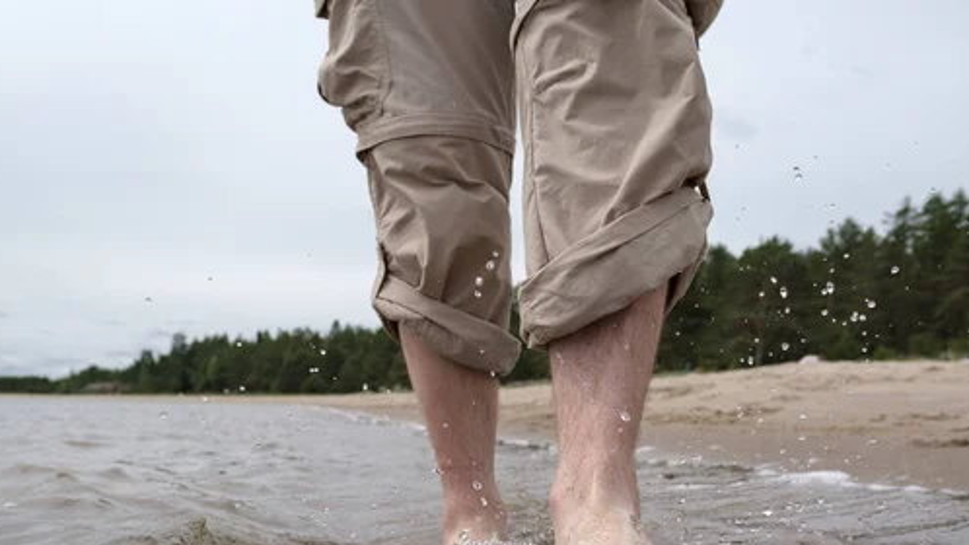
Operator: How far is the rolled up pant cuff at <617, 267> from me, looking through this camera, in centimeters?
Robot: 108.8 centimeters
